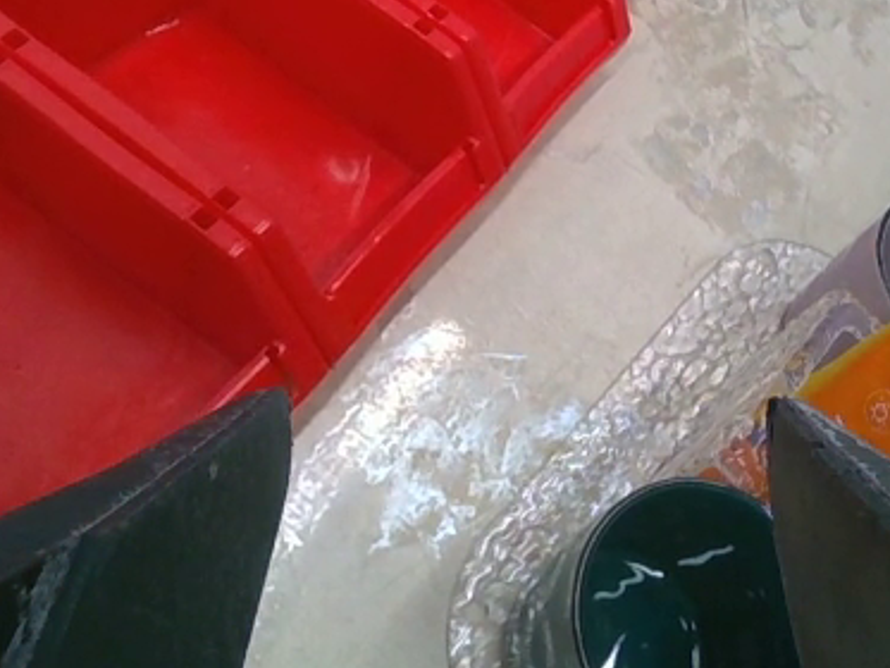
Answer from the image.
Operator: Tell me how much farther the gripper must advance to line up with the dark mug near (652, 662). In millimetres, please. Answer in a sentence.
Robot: Moving straight along its axis, the tool tip reaches the level of the dark mug near (652, 662) after 40mm.
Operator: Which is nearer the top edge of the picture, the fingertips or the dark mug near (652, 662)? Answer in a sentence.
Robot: The fingertips are closer to the top edge than the dark mug near (652, 662).
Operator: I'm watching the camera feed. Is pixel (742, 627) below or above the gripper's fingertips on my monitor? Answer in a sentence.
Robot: Pixel (742, 627) appears below the gripper's fingertips in the photo.
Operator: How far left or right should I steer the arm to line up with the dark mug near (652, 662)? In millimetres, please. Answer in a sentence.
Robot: The TCP must translate sideways to align with the dark mug near (652, 662), by 37mm right.
